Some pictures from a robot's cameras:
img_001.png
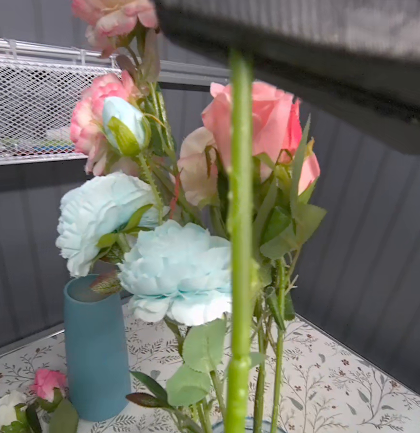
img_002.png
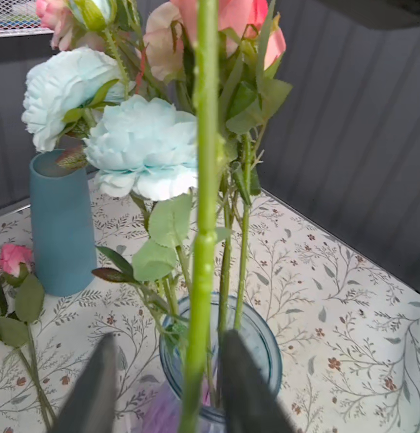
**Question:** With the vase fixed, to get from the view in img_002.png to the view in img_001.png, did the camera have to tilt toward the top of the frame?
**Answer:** yes

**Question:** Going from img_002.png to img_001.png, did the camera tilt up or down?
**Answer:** up

